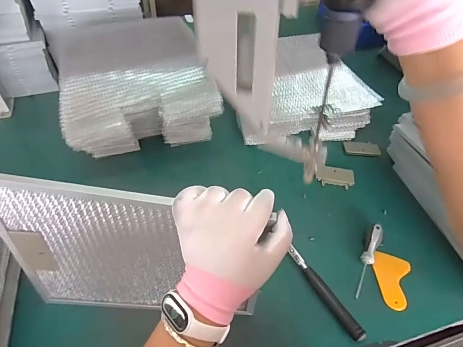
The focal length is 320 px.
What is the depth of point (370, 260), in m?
0.587
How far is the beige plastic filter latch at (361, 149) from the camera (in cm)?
79.7
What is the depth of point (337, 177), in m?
0.725
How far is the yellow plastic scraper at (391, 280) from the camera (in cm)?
58.0
